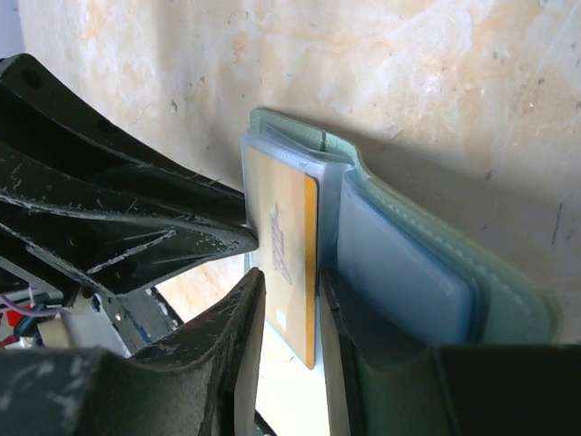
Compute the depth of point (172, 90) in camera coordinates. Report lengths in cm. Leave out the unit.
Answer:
25.2
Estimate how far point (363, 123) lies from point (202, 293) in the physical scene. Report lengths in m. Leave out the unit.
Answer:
0.184
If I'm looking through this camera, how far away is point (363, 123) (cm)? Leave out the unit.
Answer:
14.0
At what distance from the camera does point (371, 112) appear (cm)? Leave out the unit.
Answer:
13.6
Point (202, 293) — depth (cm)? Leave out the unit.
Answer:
27.7
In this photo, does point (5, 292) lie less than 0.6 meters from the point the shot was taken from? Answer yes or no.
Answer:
yes
